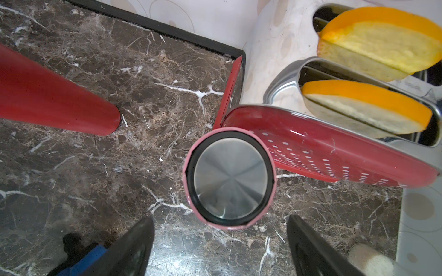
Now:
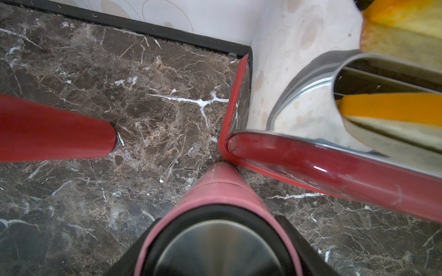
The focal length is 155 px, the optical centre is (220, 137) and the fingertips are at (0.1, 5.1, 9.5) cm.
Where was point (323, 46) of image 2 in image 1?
[294, 51]
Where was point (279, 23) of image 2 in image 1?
[266, 34]
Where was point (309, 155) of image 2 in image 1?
[285, 120]
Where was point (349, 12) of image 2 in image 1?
[310, 32]
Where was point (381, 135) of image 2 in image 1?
[325, 107]
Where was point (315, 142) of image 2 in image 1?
[288, 111]
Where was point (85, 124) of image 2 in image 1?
[93, 100]
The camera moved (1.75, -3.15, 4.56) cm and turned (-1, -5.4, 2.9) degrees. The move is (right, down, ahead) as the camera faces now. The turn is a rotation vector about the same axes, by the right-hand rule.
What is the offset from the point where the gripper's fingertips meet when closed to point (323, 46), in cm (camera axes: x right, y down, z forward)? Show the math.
Same point in image 1: (294, 51)
Lens distortion: small
Corrected for the turn = (294, 51) rotated by (1, 5.4, -2.9) degrees = (309, 39)
Parallax in x = 309 − 323 = -14 px
Pixels from centre = 309 − 220 = 89 px
Depth = (focal length × move right − pixels from centre × move ahead) / parallax = (155 × 1.75 − 89 × 4.56) / (-14) = (271.25 − 405.84) / (-14) = -134.59 / (-14) = 9.6 cm
Right of the camera ≈ 6.5 cm
Down from the camera ≈ -5.3 cm
Offset = (right, down, depth) − fingertips = (6.5, -5.3, 9.6) − (0.1, 5.1, 9.5) = (6.4, -10.4, 0.1) cm
Is that point where the fingertips would close? no
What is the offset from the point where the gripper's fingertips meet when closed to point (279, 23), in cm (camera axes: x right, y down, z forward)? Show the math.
Same point in image 1: (266, 34)
Lens distortion: small
Corrected for the turn = (266, 34) rotated by (1, 5.4, -2.9) degrees = (277, 24)
Parallax in x = 277 − 279 = -2 px, too small to triangulate
Depth by eye ≈ 12.2 cm
Right of the camera ≈ 4.6 cm
Down from the camera ≈ -8.3 cm
Offset = (right, down, depth) − fingertips = (4.6, -8.3, 12.2) − (0.1, 5.1, 9.5) = (4.5, -13.4, 2.7) cm
Is that point where the fingertips would close? no
